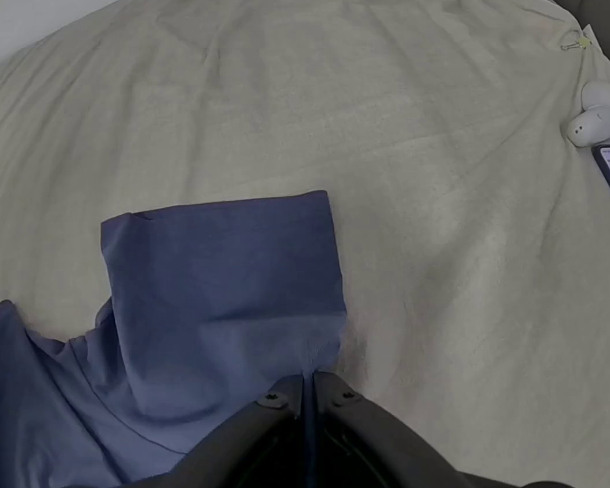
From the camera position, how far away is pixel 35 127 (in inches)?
12.92

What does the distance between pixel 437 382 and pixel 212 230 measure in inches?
6.31

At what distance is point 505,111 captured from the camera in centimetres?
25.1

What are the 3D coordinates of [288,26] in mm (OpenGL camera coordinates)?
(-22, 270, -353)

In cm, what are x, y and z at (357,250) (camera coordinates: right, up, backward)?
(3.3, -0.4, -20.9)

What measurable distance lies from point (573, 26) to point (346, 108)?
1.243 feet

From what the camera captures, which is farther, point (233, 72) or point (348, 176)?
point (233, 72)

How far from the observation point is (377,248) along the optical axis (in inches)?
8.20

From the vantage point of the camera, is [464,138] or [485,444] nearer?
[485,444]

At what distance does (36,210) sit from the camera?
25.8cm

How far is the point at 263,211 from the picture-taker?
20.4 cm

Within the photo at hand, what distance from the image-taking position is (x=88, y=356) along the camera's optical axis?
0.575 feet

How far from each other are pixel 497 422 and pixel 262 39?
428 mm

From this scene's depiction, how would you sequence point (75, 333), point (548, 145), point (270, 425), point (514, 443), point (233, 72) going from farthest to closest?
point (233, 72) → point (548, 145) → point (75, 333) → point (514, 443) → point (270, 425)

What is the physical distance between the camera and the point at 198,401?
0.157 meters

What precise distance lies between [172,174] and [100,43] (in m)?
0.409

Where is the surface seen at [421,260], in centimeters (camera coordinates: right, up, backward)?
(7.4, -1.1, -20.0)

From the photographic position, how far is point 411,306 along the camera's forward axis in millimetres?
189

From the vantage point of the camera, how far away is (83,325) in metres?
0.203

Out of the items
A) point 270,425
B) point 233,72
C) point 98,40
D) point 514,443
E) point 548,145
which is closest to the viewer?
point 270,425

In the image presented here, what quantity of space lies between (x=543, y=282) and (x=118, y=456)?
0.965 ft

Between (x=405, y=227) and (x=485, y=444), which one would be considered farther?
(x=405, y=227)

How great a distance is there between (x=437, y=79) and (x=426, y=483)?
326 mm
